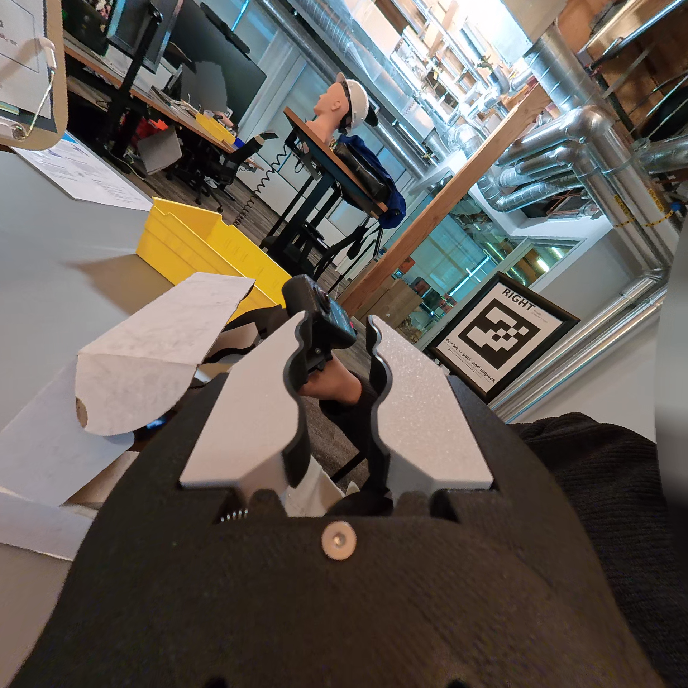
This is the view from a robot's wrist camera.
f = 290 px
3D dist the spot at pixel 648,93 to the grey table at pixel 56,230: 13 ft
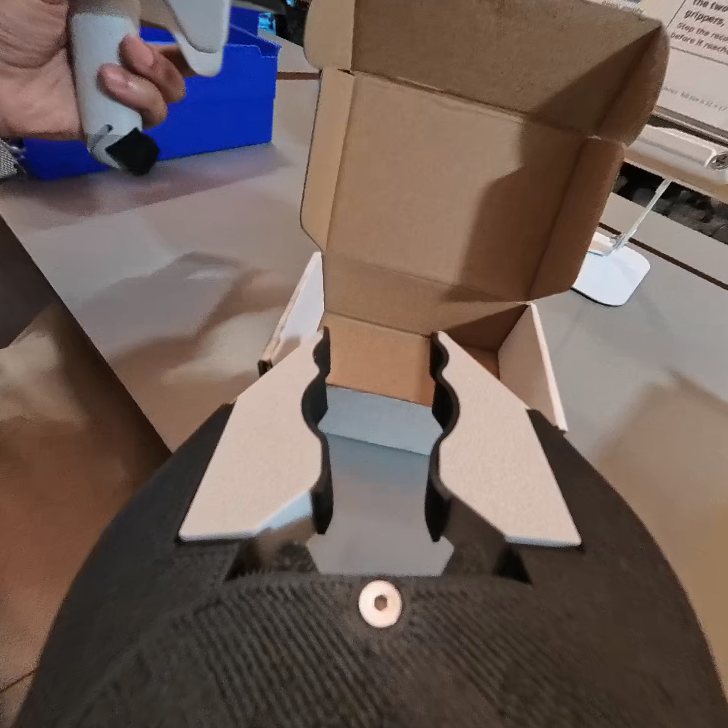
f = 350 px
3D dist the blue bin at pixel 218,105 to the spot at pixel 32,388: 1 ft
